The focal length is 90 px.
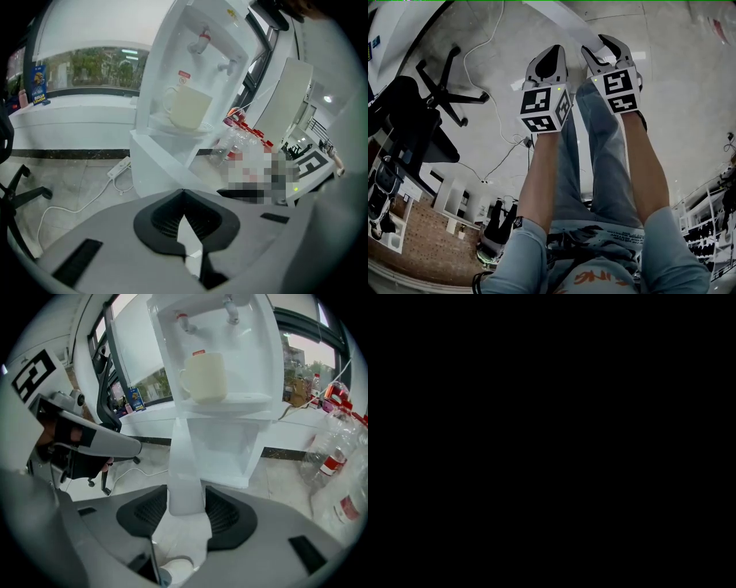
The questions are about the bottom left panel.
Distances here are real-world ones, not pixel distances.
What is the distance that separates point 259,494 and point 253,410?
460mm

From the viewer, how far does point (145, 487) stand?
553 mm

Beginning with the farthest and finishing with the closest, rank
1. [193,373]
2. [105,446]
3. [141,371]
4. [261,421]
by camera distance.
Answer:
[141,371] > [261,421] > [193,373] > [105,446]

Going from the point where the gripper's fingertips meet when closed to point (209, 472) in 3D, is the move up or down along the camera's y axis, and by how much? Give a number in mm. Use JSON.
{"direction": "down", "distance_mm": 116}

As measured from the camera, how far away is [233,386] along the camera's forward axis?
18.1 cm

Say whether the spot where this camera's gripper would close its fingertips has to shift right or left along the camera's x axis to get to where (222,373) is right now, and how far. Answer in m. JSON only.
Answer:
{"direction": "right", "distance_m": 0.076}

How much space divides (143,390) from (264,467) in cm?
149.4

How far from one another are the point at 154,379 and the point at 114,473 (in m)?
1.143

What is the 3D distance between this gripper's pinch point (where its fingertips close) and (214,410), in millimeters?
184

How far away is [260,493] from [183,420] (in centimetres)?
54.1

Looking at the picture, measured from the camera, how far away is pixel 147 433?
3.063ft

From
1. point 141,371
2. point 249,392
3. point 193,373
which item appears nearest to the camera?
point 193,373

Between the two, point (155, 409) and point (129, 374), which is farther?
point (129, 374)

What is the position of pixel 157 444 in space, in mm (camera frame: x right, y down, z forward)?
(-332, 7, 974)

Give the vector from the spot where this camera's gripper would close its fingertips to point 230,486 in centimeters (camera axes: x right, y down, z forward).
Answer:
(24.6, 17.1, 29.2)

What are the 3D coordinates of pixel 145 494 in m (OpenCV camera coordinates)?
(-0.038, 0.048, 0.071)

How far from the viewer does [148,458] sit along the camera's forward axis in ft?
2.637

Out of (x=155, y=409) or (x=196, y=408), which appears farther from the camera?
(x=155, y=409)

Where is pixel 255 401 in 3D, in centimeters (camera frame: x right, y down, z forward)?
(14.8, -8.9, 14.3)

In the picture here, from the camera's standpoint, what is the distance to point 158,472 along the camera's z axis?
0.633 m

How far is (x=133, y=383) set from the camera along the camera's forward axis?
985 mm

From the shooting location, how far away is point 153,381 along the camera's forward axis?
86.3 centimetres

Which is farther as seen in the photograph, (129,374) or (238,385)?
(129,374)

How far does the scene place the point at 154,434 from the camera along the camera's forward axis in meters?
0.879

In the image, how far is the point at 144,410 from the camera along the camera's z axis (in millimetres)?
849

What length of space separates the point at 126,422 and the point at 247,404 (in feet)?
4.176

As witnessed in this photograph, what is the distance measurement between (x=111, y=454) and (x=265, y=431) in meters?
0.370
